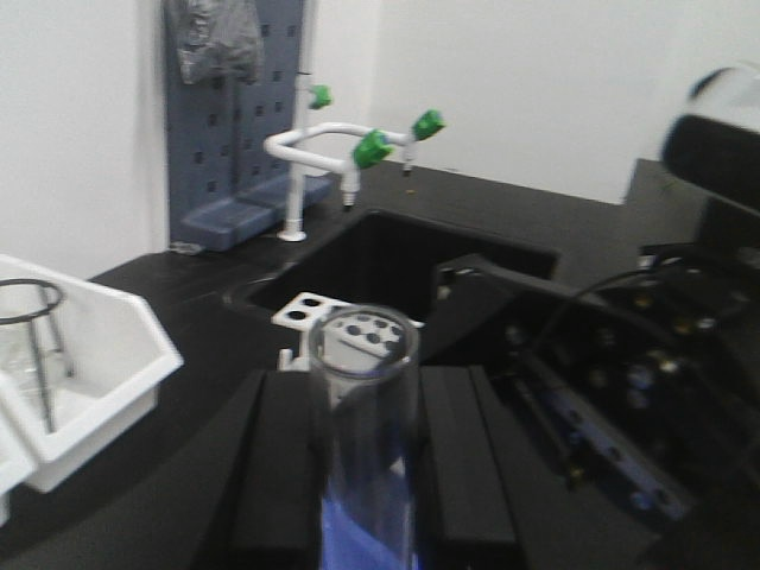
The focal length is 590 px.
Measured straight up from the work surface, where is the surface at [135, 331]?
8.3 centimetres
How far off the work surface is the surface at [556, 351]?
28.5 centimetres
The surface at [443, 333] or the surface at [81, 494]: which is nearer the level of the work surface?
the surface at [81, 494]
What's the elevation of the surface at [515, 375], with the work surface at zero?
27.1 centimetres
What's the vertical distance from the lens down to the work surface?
40.0 centimetres
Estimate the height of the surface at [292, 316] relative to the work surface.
9.0 centimetres
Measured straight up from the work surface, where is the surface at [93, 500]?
0.0 centimetres
